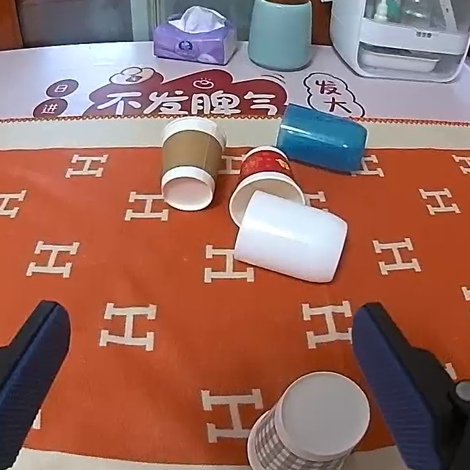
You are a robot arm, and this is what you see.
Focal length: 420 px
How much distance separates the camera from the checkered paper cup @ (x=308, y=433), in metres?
around 0.197 metres

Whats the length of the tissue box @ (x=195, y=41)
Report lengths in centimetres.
around 15.0 centimetres

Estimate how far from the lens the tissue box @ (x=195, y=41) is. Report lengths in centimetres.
around 70.7 centimetres

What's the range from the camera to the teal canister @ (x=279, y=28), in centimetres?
around 66.4 centimetres

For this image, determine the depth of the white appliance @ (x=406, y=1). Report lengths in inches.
around 24.5 inches

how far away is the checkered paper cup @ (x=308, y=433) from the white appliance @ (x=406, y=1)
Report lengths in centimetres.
around 69.2 centimetres

